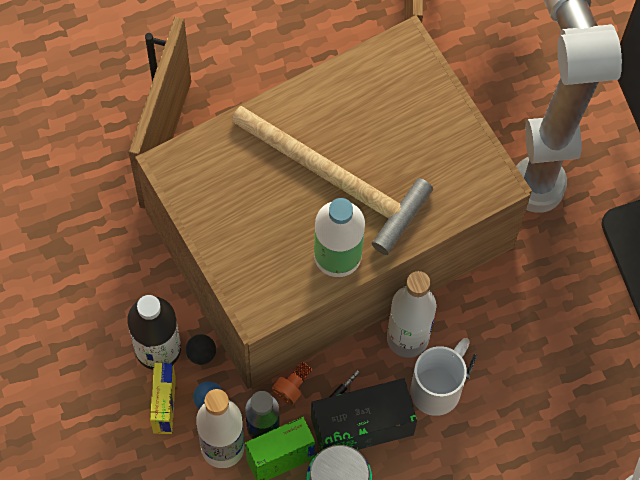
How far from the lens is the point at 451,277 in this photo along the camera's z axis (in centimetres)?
260.9

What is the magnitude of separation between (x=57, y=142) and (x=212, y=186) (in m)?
0.348

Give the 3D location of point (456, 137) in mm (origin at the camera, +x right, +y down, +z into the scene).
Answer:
(185, -139, 2488)

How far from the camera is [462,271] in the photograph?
102.85 inches

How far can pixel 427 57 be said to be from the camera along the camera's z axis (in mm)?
2530

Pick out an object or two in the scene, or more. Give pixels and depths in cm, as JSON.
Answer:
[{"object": "hammer", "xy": [343, 179], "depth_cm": 243.6}, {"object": "box", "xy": [280, 450], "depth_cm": 243.6}]

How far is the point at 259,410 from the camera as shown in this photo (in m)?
2.425

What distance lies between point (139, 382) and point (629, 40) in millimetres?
831

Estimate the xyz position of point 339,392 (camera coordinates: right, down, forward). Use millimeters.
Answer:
(27, 212, 2555)

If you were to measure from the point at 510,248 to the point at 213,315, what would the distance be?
0.446 meters

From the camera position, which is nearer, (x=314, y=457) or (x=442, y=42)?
(x=314, y=457)

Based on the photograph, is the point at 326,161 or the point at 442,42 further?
the point at 442,42

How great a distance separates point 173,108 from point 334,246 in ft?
1.475

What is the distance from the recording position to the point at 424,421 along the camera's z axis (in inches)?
100.54

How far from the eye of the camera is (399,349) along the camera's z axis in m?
2.563

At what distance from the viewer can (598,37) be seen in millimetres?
2211

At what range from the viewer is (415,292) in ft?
7.797

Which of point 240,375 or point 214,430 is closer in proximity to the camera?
point 214,430
